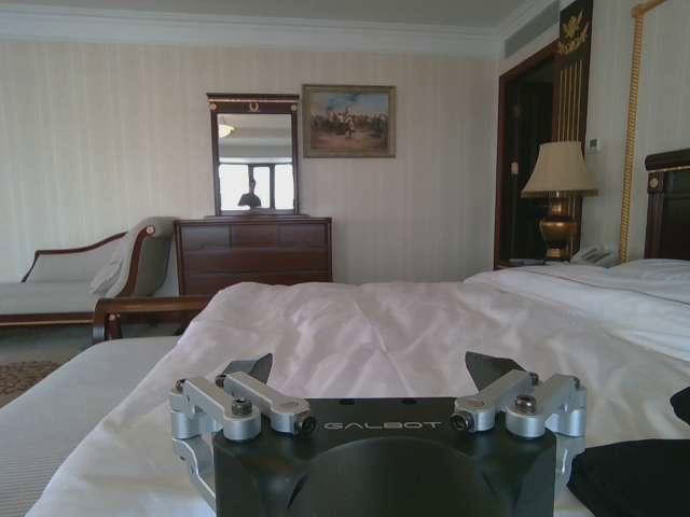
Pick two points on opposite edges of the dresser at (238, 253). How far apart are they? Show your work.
Physical size ≈ 114.6 cm
Edge pixels: (176, 257), (330, 248)
Size in the image = sqrt((330 - 176)^2 + (257 - 248)^2) = 154 px
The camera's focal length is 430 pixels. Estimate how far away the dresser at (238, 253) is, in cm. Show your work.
Distance = focal length * physical size / size in the image = 430 * 114.6 / 154 = 320.0 cm
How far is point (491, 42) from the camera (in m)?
3.773
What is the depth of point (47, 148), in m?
3.365
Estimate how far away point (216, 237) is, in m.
3.161
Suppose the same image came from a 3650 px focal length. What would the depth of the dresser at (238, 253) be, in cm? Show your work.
Distance = focal length * physical size / size in the image = 3650 * 114.6 / 154 = 2716.2 cm
